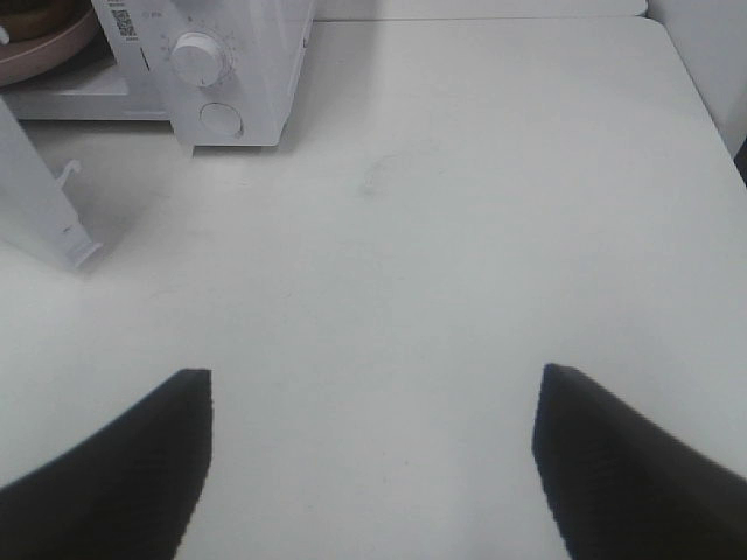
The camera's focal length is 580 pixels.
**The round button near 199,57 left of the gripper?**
yes

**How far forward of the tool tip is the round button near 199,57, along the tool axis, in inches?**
approx. 14.1 inches

